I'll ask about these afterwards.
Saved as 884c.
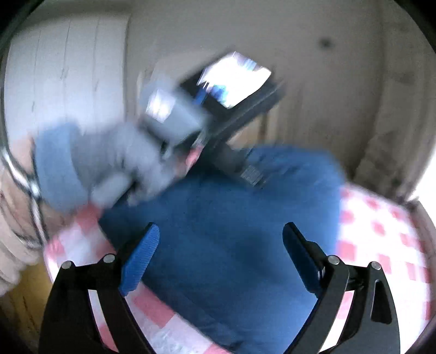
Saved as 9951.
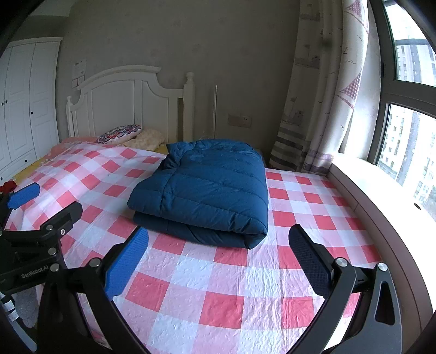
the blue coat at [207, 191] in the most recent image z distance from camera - 28.2 cm
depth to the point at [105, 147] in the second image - 61.0 cm
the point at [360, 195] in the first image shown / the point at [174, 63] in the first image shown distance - 159.3 cm
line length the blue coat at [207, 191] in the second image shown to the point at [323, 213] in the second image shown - 34.3 cm
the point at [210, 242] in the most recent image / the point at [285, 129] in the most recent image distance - 85.9 cm
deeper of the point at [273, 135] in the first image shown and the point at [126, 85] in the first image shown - the point at [126, 85] in the first image shown
